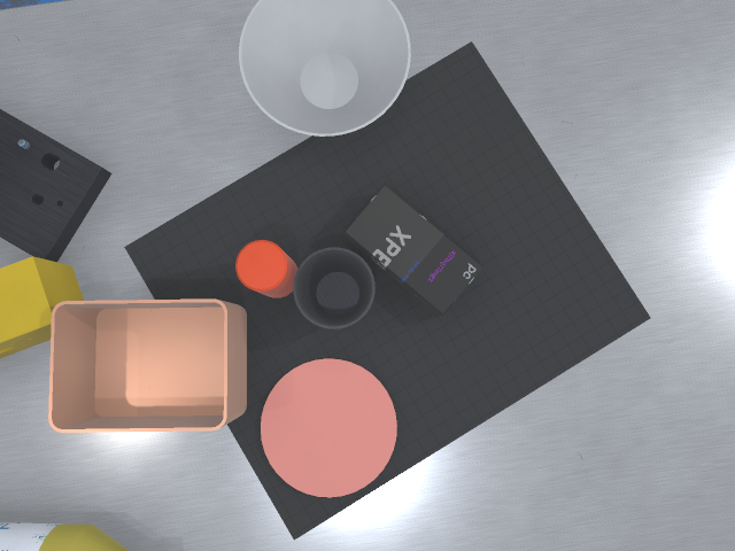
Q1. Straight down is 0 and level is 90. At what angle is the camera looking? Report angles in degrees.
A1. approx. 5 degrees

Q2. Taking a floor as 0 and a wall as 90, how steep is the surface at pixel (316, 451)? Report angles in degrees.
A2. approx. 0 degrees

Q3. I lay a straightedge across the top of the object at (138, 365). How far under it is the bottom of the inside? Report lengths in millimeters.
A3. approx. 64 mm

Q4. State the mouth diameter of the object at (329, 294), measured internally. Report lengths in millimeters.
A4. approx. 49 mm

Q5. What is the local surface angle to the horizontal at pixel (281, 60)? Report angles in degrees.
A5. approx. 54 degrees

